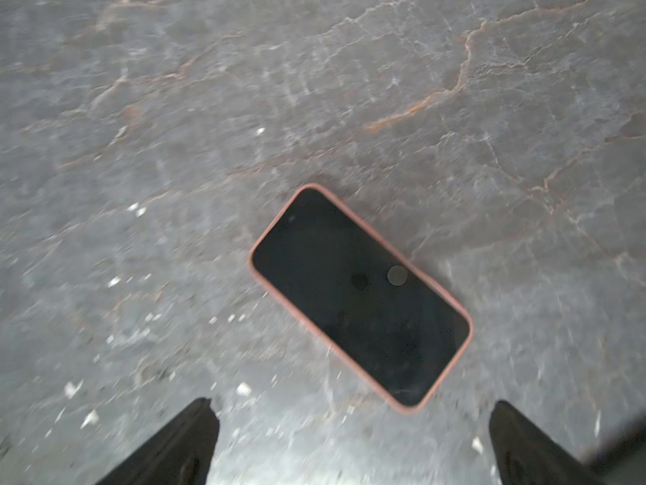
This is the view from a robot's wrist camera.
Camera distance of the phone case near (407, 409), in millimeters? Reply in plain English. Roughly 183 millimeters.
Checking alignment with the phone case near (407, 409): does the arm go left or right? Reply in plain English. Confirmed: right.
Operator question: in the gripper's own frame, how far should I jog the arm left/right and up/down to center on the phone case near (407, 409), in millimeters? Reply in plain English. It's 33 millimeters to the right and 79 millimeters down in the gripper's frame.
